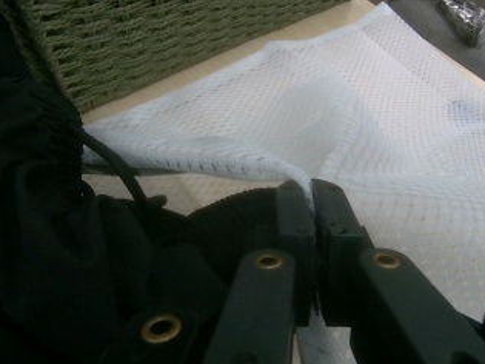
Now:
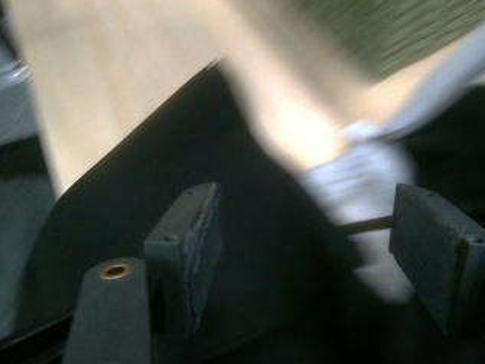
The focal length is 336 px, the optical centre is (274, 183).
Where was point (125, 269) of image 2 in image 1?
on the gripper
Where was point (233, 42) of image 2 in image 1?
out of view
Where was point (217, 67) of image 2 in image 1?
out of view
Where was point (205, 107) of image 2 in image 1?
out of view
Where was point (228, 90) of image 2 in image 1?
out of view
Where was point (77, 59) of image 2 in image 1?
out of view
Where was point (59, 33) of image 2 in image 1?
out of view
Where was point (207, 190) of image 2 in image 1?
on the gripper
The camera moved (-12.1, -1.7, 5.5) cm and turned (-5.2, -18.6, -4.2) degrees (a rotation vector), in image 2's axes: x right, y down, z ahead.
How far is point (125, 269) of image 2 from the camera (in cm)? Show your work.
Same point in image 1: it moves with the camera, so can't triangulate
Depth by eye ≈ 6.7 cm
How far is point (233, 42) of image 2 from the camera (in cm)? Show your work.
Same point in image 1: out of view, so can't triangulate
Depth by eye ≈ 25.0 cm
